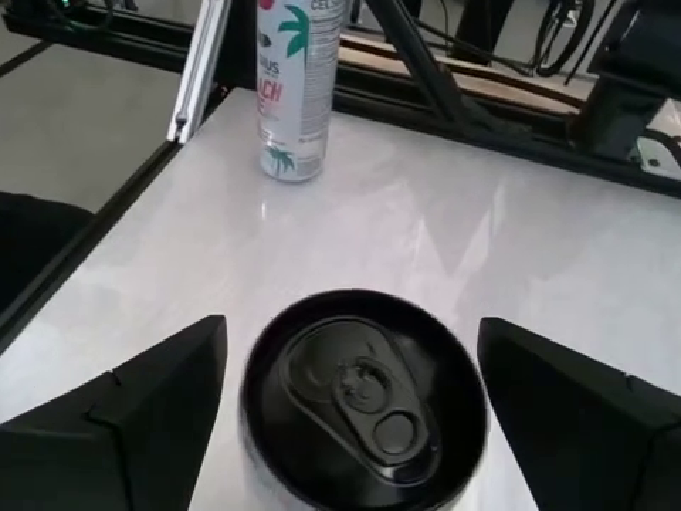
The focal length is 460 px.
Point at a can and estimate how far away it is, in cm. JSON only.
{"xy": [298, 23], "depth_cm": 28.8}
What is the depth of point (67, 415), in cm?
6.1
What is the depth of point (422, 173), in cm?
42.4
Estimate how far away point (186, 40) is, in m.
0.522
